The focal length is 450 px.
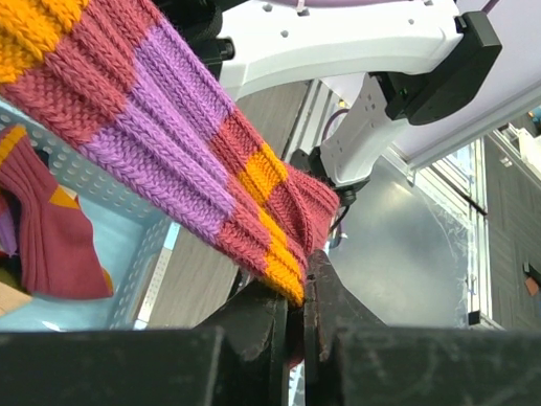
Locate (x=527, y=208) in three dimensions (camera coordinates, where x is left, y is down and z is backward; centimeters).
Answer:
(-200.0, 4.5, -336.7)

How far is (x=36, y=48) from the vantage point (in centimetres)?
7.3

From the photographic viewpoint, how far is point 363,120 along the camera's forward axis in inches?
18.86

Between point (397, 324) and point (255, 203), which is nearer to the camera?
point (255, 203)

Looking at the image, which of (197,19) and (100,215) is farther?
(100,215)

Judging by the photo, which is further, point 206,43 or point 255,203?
point 206,43

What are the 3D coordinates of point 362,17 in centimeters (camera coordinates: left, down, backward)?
(-6.0, -12.2, -29.0)

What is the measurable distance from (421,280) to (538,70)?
444mm

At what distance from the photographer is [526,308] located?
2.733 meters

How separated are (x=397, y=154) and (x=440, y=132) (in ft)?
0.340

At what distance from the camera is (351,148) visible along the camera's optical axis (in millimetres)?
531

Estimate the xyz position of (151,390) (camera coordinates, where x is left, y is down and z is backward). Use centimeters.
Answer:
(0.8, 1.3, -3.2)

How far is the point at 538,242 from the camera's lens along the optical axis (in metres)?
3.243

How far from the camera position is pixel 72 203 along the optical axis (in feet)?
1.485

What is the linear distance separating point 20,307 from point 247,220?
434 millimetres

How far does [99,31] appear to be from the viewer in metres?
0.080

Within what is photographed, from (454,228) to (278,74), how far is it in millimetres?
850

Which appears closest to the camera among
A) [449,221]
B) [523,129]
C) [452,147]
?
[452,147]

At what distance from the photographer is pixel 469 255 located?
1005mm

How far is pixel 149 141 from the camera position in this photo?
8.3 centimetres

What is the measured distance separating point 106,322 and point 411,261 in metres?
0.587

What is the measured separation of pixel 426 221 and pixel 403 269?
0.545 ft

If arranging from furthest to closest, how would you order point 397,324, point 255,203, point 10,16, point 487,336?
point 397,324 → point 255,203 → point 10,16 → point 487,336
